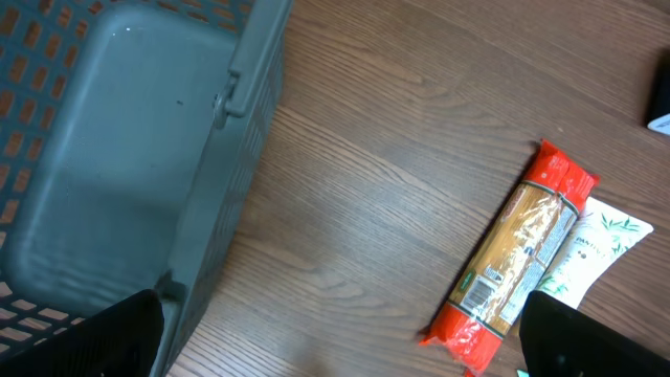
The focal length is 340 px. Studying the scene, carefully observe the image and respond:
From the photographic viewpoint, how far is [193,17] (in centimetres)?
41.4

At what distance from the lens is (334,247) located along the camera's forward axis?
0.432 metres

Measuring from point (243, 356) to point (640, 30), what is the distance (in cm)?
69.2

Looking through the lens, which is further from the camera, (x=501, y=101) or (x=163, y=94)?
(x=501, y=101)

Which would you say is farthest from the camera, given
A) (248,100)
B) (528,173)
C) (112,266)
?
(528,173)

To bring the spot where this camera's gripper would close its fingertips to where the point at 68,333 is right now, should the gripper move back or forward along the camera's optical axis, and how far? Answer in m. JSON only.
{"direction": "back", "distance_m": 0.028}

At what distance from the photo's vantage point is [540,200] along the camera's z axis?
0.415 metres

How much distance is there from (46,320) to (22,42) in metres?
0.278

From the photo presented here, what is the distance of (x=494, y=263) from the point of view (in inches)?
16.21

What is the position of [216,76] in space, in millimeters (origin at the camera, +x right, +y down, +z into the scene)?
(-148, -139, 417)

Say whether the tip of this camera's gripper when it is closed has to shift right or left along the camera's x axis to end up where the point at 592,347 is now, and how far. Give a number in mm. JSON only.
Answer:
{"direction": "right", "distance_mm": 52}

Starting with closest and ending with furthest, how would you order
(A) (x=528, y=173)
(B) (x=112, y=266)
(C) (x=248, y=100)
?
(C) (x=248, y=100) < (B) (x=112, y=266) < (A) (x=528, y=173)

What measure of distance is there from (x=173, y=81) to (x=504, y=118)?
430 mm

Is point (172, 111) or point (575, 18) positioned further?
point (575, 18)

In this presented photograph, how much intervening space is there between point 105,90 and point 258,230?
0.254 metres

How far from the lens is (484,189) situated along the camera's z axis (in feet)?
1.467

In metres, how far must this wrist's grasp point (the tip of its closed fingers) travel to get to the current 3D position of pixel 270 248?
0.345

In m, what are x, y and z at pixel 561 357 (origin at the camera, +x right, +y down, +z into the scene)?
(0.052, 0.039, 0.077)

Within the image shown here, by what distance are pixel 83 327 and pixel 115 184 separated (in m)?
0.402

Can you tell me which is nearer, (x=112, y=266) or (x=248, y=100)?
(x=248, y=100)

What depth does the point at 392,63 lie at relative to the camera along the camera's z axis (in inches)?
17.68

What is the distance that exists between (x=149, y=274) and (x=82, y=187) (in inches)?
5.20

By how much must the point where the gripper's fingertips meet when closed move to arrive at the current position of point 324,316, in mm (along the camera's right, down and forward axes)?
(-15, 126, 332)

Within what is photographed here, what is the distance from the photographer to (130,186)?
16.08 inches

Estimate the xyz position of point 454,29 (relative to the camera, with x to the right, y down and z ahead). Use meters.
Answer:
(0.160, -0.216, 0.457)

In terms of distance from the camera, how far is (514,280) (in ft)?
1.325

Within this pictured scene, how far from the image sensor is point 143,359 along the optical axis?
8.4 cm
